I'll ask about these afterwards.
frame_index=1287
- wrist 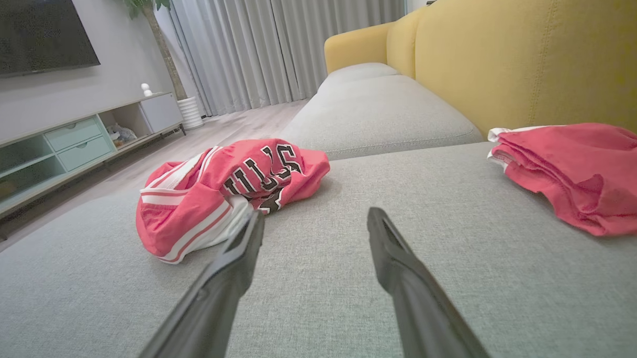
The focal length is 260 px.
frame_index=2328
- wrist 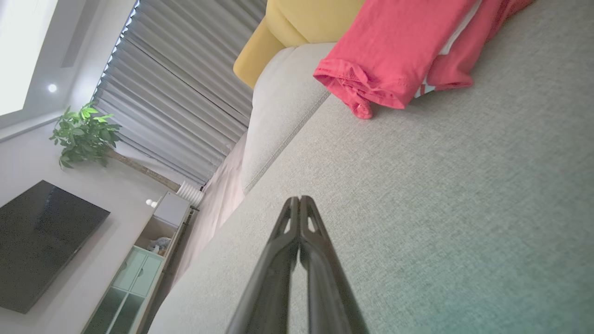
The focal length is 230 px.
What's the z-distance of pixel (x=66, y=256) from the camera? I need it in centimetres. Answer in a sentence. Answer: Pixel (x=66, y=256) is at a depth of 190.6 cm.
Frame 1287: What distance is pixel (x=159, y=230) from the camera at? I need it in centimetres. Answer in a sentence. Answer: Pixel (x=159, y=230) lies at roughly 23.2 cm from the camera.
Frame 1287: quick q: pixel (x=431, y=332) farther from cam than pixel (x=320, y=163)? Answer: no
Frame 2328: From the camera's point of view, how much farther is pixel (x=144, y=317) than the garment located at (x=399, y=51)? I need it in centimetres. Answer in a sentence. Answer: Relative to the camera, pixel (x=144, y=317) is deeper than the garment located at (x=399, y=51) by 162.9 cm.
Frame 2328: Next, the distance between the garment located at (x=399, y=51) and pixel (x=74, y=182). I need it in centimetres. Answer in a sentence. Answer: The distance separating the garment located at (x=399, y=51) and pixel (x=74, y=182) is roughly 352.1 cm.
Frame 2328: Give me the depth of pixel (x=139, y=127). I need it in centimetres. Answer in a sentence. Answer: The picture puts pixel (x=139, y=127) at a depth of 351.5 cm.
